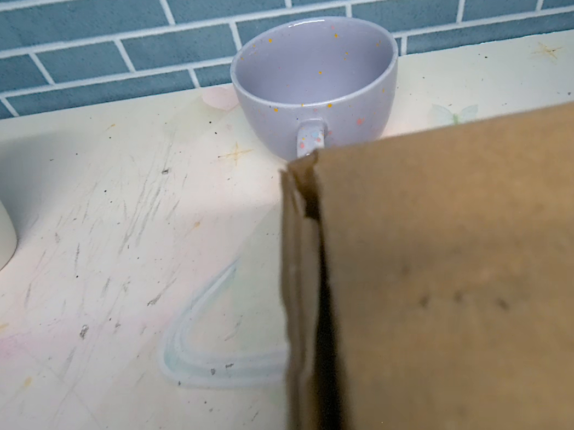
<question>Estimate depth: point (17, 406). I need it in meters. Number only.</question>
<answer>0.232</answer>
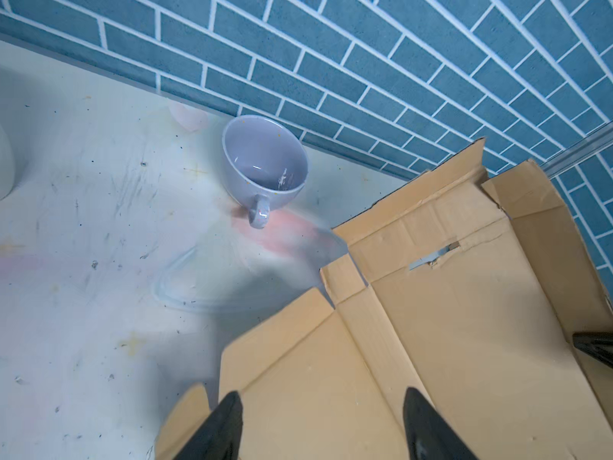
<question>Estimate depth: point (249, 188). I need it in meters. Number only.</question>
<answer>0.317</answer>
